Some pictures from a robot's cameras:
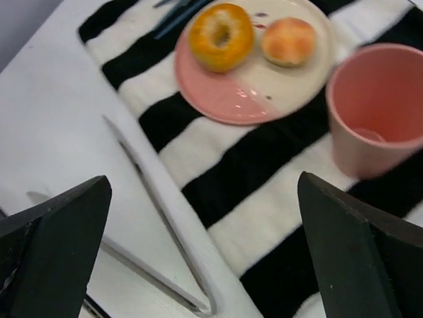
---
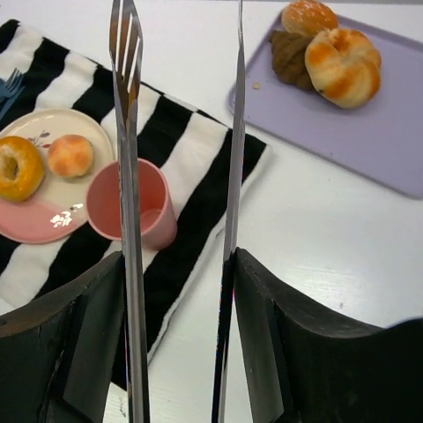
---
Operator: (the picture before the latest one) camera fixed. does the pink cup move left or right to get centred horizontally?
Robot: left
